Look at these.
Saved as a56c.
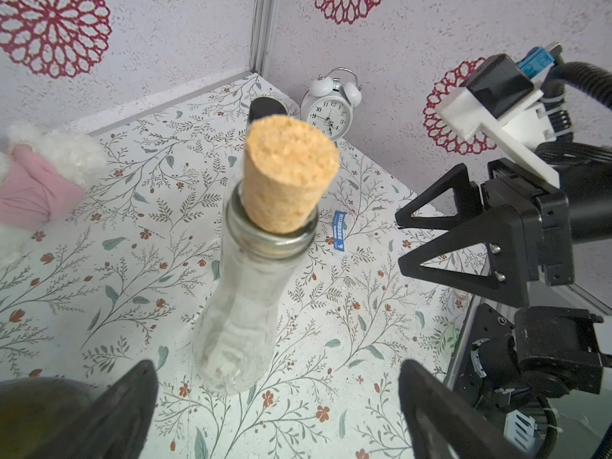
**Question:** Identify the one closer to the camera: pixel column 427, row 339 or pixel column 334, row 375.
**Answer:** pixel column 334, row 375

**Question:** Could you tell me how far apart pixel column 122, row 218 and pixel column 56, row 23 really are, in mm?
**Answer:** 291

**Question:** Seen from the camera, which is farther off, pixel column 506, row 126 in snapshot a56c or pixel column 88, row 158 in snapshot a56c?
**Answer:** pixel column 88, row 158 in snapshot a56c

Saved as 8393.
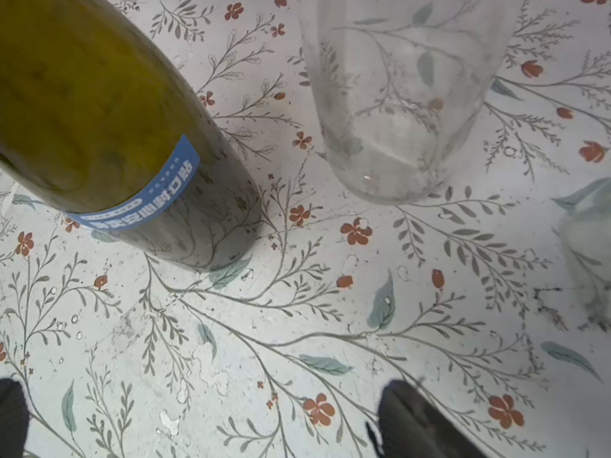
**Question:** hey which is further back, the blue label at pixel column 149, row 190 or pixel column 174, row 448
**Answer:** pixel column 174, row 448

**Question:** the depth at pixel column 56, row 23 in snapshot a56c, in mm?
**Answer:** 347

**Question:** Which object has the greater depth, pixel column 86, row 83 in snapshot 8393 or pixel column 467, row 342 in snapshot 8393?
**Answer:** pixel column 467, row 342 in snapshot 8393

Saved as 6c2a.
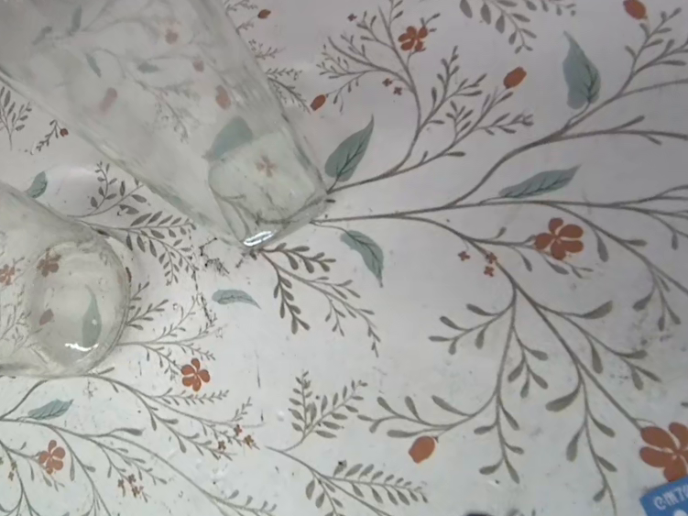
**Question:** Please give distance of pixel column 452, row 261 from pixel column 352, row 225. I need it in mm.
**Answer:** 44

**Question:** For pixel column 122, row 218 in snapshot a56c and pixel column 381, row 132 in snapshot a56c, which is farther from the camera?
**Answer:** pixel column 381, row 132 in snapshot a56c

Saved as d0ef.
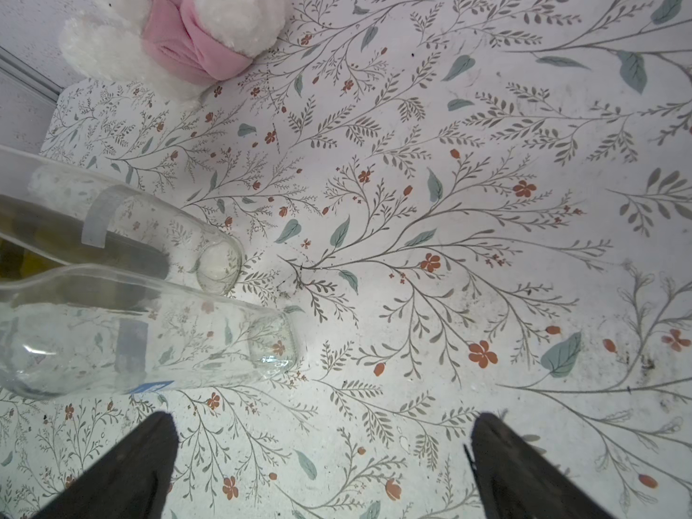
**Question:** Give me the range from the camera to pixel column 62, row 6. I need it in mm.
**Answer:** 519

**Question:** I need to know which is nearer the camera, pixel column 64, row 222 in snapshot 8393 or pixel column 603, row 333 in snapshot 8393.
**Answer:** pixel column 603, row 333 in snapshot 8393

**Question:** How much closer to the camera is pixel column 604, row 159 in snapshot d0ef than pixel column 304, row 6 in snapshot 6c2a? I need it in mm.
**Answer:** 76

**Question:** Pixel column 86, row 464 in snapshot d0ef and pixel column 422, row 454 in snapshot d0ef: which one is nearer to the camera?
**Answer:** pixel column 422, row 454 in snapshot d0ef

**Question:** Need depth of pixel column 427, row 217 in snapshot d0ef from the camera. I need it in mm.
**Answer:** 291

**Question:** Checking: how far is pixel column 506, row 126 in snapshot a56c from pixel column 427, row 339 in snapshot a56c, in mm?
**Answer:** 336

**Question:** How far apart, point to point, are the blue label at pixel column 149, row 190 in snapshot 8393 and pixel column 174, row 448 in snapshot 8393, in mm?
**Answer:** 174

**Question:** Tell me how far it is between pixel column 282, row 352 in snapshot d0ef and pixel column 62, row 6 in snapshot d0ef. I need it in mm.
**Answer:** 711

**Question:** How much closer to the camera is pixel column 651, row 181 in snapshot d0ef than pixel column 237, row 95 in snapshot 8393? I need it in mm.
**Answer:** 72

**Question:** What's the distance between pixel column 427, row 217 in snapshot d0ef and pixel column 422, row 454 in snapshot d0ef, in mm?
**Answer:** 179

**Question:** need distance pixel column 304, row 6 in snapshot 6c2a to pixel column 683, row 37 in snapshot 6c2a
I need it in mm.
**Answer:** 161

